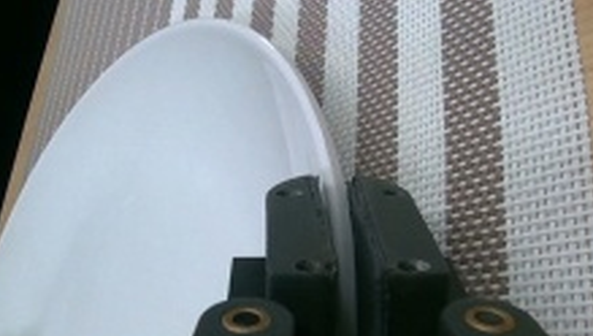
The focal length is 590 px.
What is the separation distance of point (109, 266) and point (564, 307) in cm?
15.2

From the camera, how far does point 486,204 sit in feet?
0.331

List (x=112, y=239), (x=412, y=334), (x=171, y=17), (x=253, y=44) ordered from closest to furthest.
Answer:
1. (x=412, y=334)
2. (x=253, y=44)
3. (x=112, y=239)
4. (x=171, y=17)

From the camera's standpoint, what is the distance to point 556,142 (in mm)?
95

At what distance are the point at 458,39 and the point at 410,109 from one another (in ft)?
0.054

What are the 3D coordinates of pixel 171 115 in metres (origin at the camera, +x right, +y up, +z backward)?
(-0.040, 0.017, -0.190)

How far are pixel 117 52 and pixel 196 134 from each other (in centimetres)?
11.2

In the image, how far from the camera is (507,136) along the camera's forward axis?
0.102 meters

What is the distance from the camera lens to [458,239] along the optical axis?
0.336 ft

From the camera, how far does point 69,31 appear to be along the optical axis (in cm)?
35.4

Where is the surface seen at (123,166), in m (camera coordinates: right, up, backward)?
(-0.061, 0.000, -0.207)

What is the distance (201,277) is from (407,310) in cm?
9.4

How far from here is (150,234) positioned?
18.5 centimetres

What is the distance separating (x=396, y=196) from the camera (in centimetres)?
9.3

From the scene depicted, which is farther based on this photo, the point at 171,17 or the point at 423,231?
the point at 171,17

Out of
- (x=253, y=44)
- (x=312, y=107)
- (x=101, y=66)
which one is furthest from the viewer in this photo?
(x=101, y=66)

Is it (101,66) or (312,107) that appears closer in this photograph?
(312,107)

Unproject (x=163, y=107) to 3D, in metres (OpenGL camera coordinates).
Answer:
(-0.044, 0.020, -0.193)

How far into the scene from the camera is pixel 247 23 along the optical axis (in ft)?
0.609

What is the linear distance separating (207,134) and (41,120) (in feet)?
0.661

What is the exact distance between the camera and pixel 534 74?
0.102 meters

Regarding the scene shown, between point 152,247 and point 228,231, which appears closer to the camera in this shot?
point 228,231

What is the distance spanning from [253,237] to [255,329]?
0.072 metres
